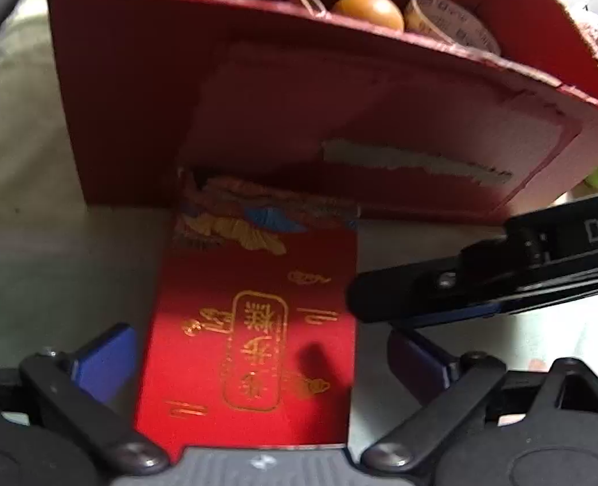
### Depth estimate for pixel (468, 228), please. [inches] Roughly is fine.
11 inches

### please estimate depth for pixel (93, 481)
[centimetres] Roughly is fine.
5 centimetres

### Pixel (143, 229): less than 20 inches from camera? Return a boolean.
True

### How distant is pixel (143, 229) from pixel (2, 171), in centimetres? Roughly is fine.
9 centimetres

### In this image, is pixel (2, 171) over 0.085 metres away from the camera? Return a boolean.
True

